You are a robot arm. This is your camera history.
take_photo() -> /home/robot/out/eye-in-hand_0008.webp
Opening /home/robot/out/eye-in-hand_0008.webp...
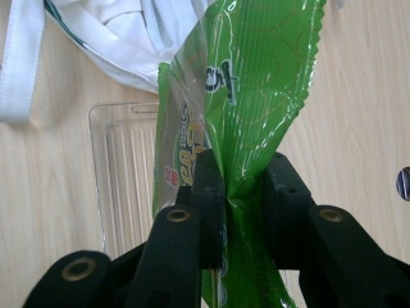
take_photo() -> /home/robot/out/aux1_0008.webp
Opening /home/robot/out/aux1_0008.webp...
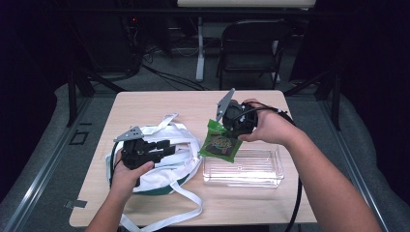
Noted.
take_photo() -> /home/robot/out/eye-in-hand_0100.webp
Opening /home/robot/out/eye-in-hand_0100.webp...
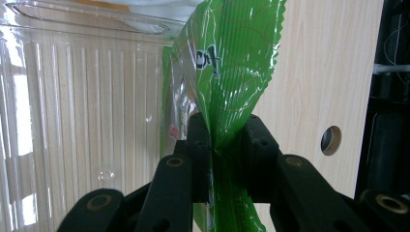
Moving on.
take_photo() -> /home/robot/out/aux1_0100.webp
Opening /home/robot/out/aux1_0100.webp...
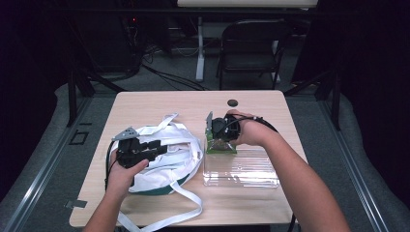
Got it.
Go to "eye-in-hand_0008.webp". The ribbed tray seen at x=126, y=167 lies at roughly 303 millimeters from the camera.
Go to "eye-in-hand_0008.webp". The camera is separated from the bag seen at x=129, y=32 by 299 millimeters.
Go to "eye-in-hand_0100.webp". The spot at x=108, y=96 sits 190 millimeters from the camera.
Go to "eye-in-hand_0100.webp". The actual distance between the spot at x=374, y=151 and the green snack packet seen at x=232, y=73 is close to 951 millimeters.
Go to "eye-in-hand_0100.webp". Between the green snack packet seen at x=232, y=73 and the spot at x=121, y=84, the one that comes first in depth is the green snack packet seen at x=232, y=73.
